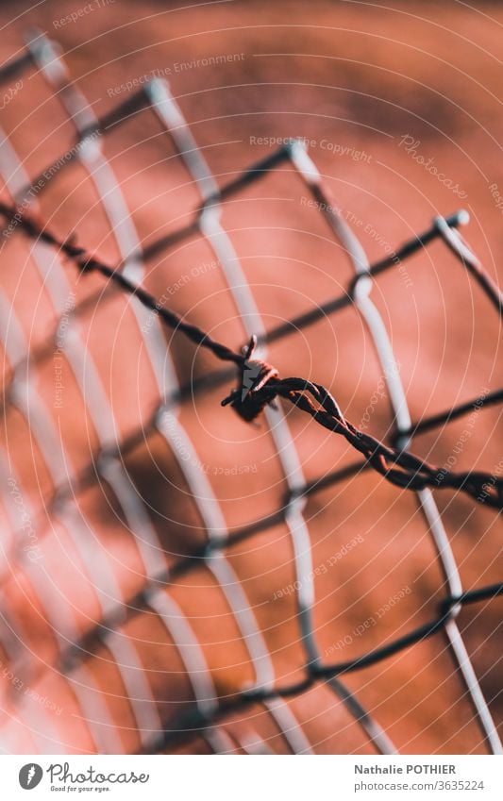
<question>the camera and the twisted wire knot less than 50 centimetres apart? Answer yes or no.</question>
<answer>Yes.</answer>
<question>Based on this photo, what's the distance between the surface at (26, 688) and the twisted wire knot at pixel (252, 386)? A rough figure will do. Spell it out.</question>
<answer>Twenty-one centimetres.</answer>
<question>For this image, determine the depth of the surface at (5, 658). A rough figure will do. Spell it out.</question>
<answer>Fifty-two centimetres.</answer>
